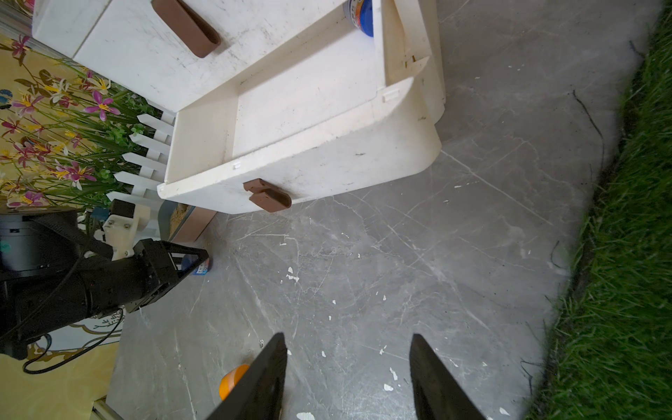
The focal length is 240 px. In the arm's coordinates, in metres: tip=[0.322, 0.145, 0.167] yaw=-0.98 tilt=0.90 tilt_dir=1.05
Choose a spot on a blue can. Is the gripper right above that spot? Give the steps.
Blue can: pixel (361, 14)
Where the gripper would land: (423, 315)
Gap right in the image: about -0.008 m
Gap up in the image: about 0.236 m
Image right, in the arm's axes = (cos(yaw), sin(yaw)) = (cos(-0.98), sin(-0.98)) = (0.557, -0.830)
Image up, in the arm's axes = (-sin(yaw), cos(yaw)) = (0.830, 0.557)
Move = gap right * image right + gap up * image up = -0.008 * (0.557, -0.830) + 0.236 * (0.830, 0.557) = (0.191, 0.138) m
New position = tip + move = (0.322, 0.145) + (0.191, 0.138) = (0.513, 0.283) m
Length of the move = sqrt(0.191^2 + 0.138^2) = 0.236 m
Lined up (within 0.02 m)? 0.236 >= 0.02, so no
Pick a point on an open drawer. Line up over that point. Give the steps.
Open drawer: pixel (309, 91)
Where the gripper would land: (423, 315)
Gap right in the image: about -0.082 m
Gap up in the image: about 0.212 m
Image right, in the arm's axes = (cos(yaw), sin(yaw)) = (cos(-0.98), sin(-0.98)) = (0.557, -0.830)
Image up, in the arm's axes = (-sin(yaw), cos(yaw)) = (0.830, 0.557)
Move = gap right * image right + gap up * image up = -0.082 * (0.557, -0.830) + 0.212 * (0.830, 0.557) = (0.130, 0.186) m
New position = tip + move = (0.322, 0.145) + (0.130, 0.186) = (0.452, 0.331) m
Length of the move = sqrt(0.130^2 + 0.186^2) = 0.227 m
Lined up before the move (within 0.02 m)? 0.227 >= 0.02, so no
